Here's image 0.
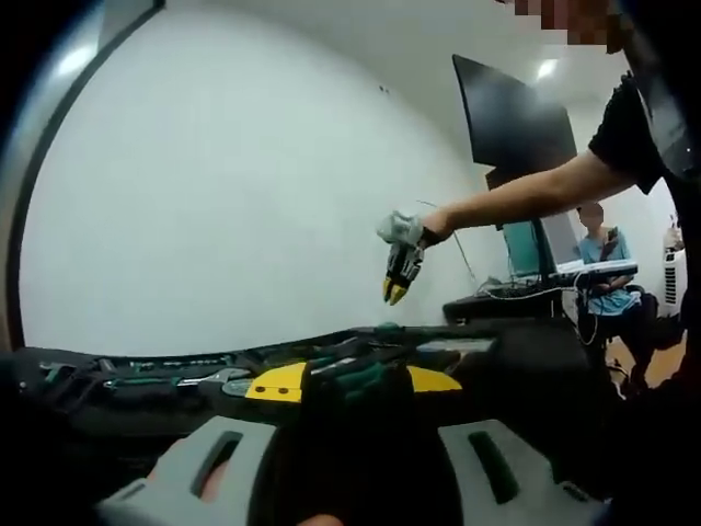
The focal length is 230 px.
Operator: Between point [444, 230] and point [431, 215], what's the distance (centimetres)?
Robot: 4.4
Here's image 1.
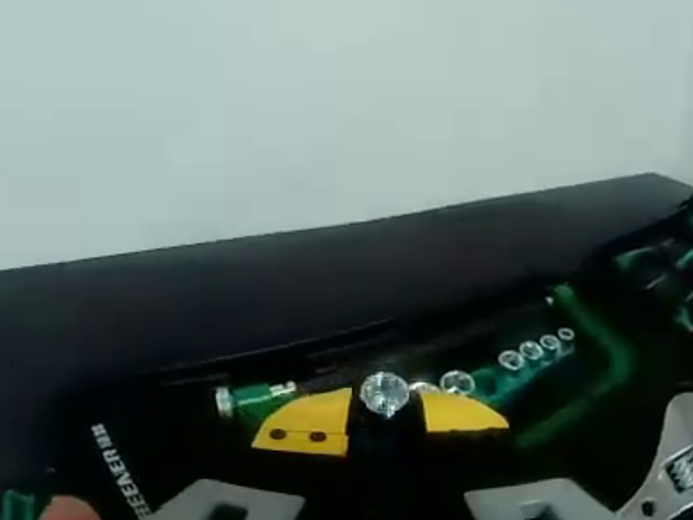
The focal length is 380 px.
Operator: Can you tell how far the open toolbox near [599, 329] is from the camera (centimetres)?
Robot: 15.7
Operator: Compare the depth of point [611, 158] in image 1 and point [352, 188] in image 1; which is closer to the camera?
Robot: point [352, 188] in image 1
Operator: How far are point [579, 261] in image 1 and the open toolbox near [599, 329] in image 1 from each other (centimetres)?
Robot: 7.0
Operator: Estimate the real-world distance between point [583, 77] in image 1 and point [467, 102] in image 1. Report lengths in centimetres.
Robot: 19.9
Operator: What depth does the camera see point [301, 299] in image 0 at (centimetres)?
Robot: 70.8
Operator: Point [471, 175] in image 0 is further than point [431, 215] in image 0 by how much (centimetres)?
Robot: 165.7
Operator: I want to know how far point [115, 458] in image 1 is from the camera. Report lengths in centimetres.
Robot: 10.1
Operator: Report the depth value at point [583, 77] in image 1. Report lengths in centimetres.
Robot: 38.0
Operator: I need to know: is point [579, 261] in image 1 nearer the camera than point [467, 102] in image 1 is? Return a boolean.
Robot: true
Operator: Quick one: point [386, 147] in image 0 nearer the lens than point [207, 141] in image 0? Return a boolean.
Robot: false
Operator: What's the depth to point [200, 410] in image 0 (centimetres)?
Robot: 13.2
